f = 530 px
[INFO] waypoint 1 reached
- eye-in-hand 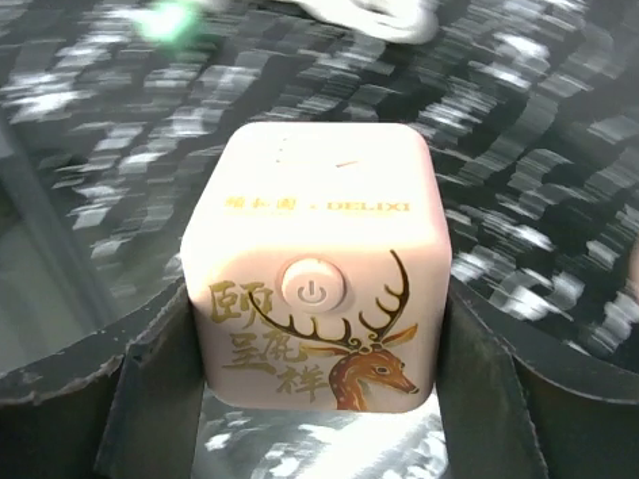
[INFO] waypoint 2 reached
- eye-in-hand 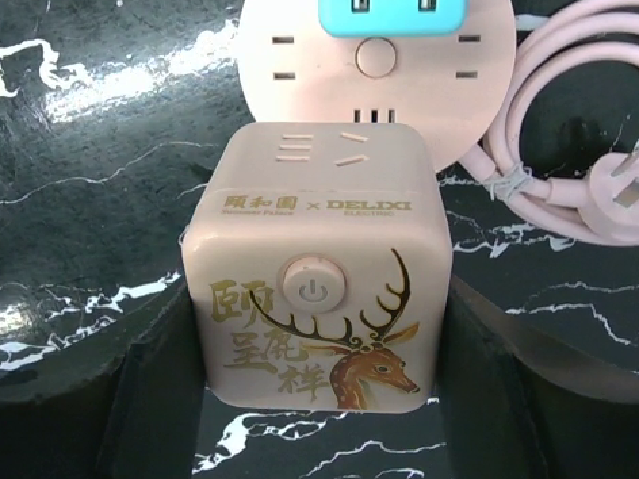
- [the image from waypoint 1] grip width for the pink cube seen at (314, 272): 55 mm.
